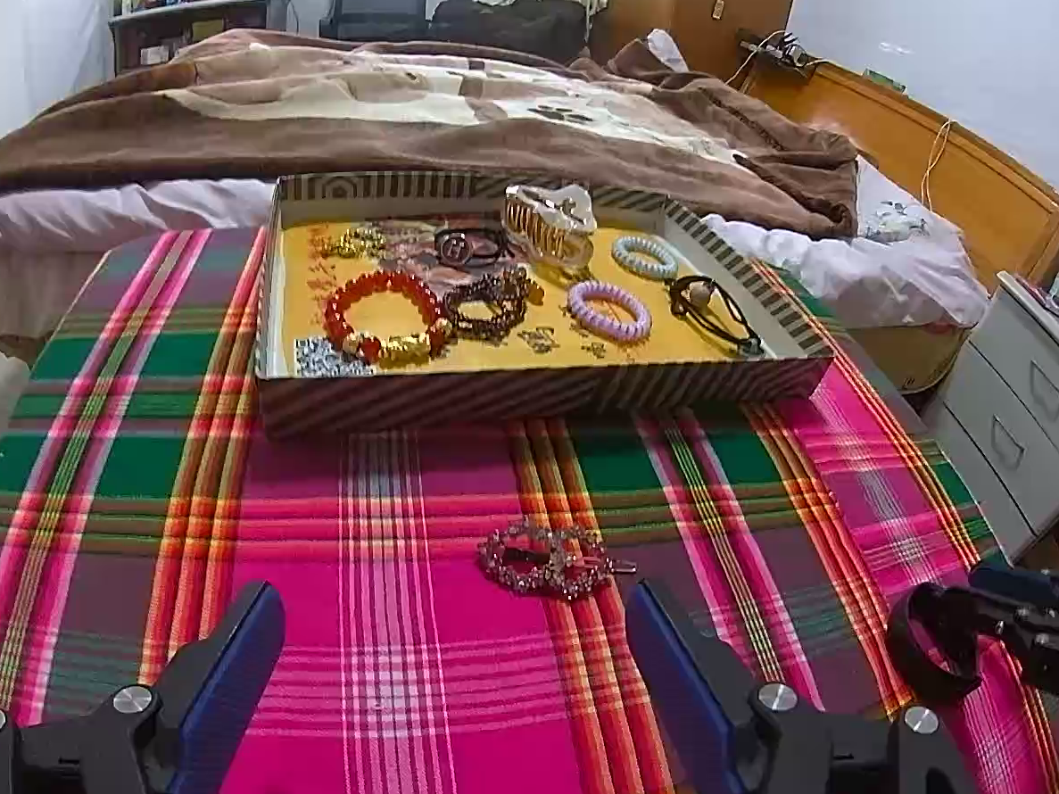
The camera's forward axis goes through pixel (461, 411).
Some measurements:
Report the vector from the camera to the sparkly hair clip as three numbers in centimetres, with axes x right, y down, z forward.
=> 3.3, 4.5, 19.9
